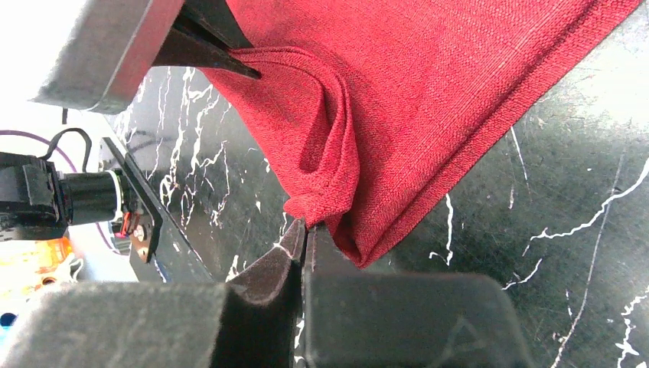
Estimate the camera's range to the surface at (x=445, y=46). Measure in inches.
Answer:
5.5 inches
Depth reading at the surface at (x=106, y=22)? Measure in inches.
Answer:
2.5 inches
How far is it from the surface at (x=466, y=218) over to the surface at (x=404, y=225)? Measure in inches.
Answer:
1.2 inches
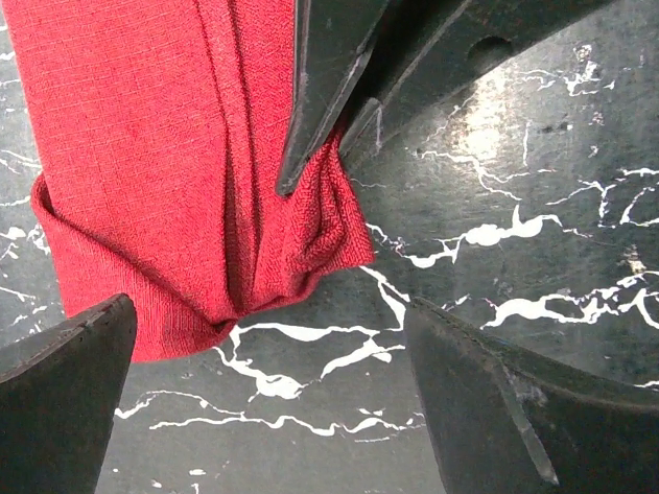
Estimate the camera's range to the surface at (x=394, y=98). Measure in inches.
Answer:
4.3 inches
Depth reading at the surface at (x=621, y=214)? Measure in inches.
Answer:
7.3 inches
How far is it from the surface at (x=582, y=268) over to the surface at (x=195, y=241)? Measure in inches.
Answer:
6.1 inches
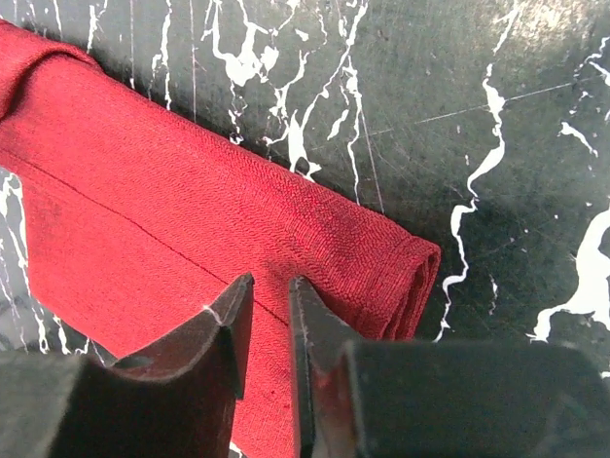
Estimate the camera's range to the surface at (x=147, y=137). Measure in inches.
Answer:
6.9 inches
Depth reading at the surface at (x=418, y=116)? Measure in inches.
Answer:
5.2 inches
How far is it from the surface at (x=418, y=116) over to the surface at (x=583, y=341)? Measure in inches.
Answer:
3.2 inches
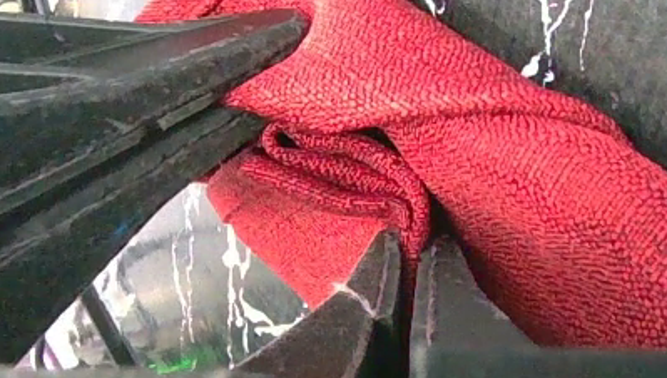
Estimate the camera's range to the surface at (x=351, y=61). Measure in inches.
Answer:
4.8 inches
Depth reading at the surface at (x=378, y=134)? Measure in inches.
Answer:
5.0 inches
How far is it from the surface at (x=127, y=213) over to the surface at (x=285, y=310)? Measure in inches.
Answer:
4.8 inches
